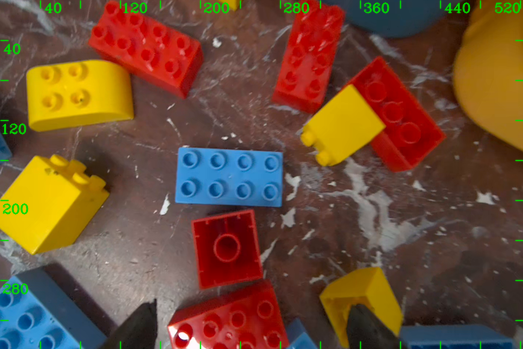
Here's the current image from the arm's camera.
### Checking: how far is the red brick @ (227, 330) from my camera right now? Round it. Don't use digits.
Fourteen centimetres.

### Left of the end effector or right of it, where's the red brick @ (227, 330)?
Left.

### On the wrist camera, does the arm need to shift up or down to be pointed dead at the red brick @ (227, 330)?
Down.

